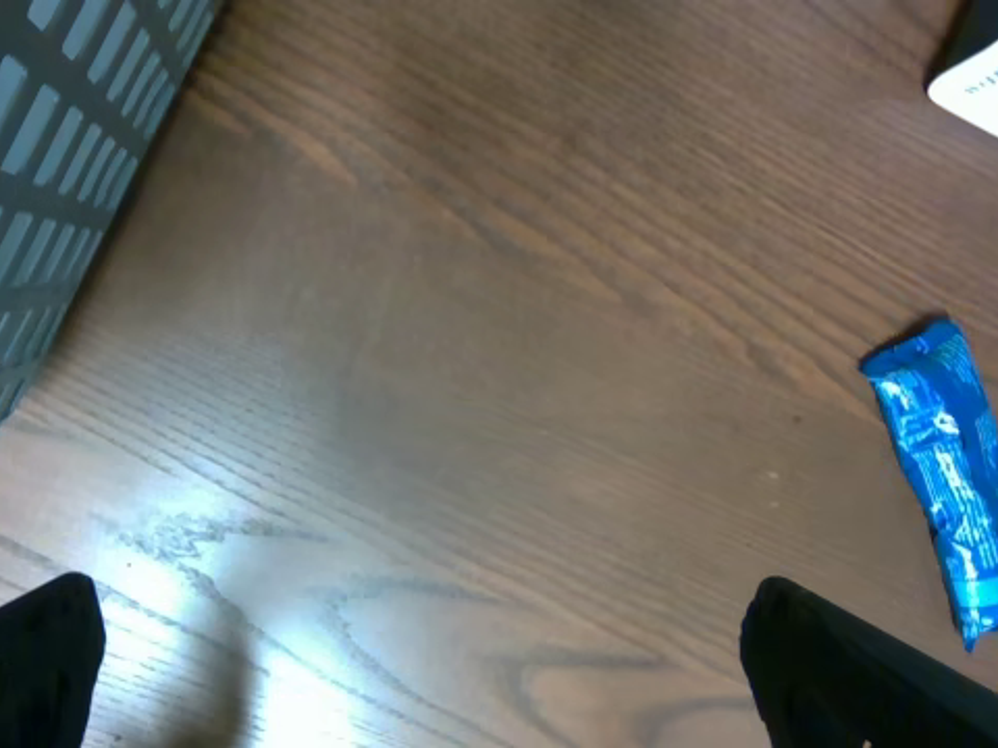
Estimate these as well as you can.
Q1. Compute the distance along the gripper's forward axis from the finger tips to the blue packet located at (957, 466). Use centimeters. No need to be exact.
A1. Approx. 26 centimeters.

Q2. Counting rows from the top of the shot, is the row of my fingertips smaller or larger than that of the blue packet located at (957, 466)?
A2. Larger.

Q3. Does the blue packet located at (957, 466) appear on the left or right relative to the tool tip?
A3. Right!

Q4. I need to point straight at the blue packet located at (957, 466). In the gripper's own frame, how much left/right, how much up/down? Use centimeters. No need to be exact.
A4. 32 centimeters to the right, 15 centimeters down.

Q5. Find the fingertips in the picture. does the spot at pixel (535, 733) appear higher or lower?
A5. Lower.

